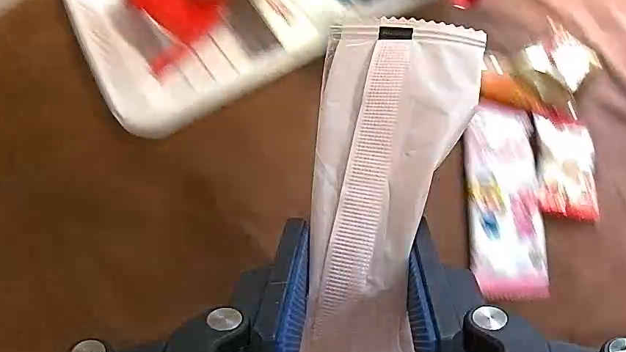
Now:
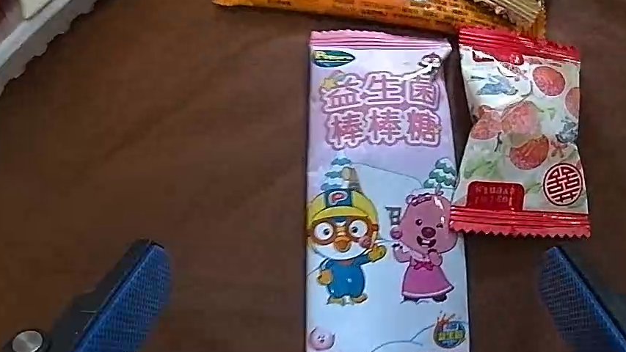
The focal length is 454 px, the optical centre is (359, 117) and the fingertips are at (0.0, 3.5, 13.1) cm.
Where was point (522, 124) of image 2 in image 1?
[562, 171]
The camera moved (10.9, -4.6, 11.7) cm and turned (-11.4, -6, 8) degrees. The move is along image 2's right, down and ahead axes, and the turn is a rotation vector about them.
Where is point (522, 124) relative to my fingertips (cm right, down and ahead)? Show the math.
In image 1: (562, 171)
Lens distortion: too large to triangulate
Depth by eye ≈ 13.8 cm
Right of the camera ≈ 5.2 cm
Down from the camera ≈ 0.2 cm
Offset = (right, down, depth) - fingertips = (5.2, 0.2, 13.8) - (0.0, 3.5, 13.1) = (5.2, -3.3, 0.7) cm
Between the fingers? no
